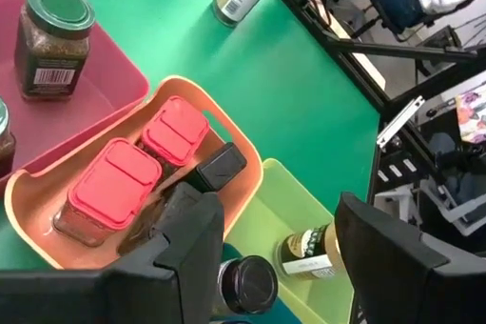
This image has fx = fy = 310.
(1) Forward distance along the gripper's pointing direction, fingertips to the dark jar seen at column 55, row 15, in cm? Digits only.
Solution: 14.7
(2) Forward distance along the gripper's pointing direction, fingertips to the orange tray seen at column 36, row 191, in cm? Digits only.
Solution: 11.7
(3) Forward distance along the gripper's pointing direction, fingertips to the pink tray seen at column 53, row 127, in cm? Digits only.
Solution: 18.8
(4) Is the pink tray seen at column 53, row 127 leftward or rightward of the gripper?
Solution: left
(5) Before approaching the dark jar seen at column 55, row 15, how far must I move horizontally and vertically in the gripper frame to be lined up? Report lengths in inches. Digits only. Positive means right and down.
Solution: -6.0, -3.0
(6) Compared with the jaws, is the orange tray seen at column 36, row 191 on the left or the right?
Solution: left
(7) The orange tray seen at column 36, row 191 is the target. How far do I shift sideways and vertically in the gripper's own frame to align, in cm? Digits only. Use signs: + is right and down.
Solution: -17.8, 5.2
